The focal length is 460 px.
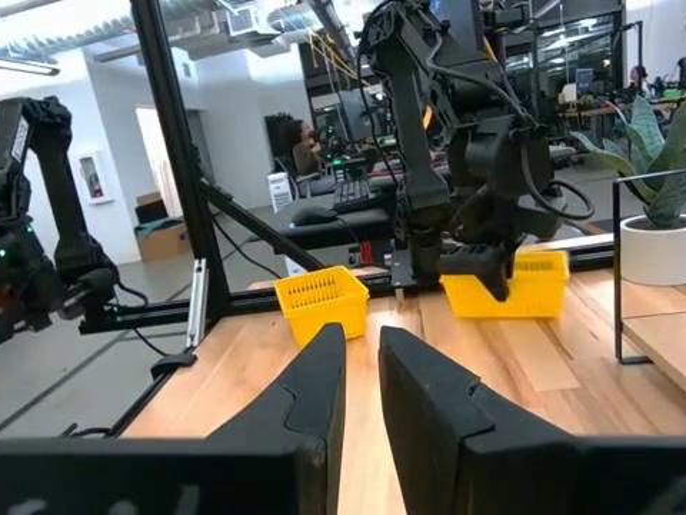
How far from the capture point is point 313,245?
3.865ft

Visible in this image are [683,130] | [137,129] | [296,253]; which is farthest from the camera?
[137,129]

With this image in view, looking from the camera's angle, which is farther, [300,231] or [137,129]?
[137,129]

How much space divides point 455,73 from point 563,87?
4.514 metres

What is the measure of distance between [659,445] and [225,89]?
5.318m

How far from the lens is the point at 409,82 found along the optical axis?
27.23 inches

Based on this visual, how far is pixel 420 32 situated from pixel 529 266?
33.0 cm

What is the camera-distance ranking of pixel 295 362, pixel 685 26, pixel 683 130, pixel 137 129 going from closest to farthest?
pixel 295 362 → pixel 683 130 → pixel 685 26 → pixel 137 129

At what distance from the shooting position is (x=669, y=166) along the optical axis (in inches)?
22.24

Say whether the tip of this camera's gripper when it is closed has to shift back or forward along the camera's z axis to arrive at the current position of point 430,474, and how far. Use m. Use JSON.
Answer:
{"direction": "back", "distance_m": 0.038}

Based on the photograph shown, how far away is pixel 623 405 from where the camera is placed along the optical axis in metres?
0.409

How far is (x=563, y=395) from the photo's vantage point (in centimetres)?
43.6

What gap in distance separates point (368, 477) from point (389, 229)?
0.855 meters

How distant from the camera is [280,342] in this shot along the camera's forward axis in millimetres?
677

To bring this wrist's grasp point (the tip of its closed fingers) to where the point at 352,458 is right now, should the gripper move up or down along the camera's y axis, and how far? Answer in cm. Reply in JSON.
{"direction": "down", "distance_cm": 15.5}

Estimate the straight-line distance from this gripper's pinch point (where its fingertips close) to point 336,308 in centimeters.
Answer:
51.3

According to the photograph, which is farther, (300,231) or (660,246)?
(300,231)

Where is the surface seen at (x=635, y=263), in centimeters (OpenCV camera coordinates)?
(39.3, 0.9, 63.8)

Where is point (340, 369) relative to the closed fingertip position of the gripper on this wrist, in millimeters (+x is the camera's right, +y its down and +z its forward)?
(-7, 1, -28)

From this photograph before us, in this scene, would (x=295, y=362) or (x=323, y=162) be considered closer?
(x=295, y=362)

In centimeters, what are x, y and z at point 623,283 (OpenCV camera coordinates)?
(38.4, 3.6, 64.8)

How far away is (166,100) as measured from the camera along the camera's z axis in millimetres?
733

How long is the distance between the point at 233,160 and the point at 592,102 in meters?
3.547

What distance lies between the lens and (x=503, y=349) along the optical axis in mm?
538

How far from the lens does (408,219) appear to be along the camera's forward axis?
719mm

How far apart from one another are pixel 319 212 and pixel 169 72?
1.857 ft

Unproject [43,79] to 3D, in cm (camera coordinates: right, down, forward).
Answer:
(-321.3, -190.8, 481.7)
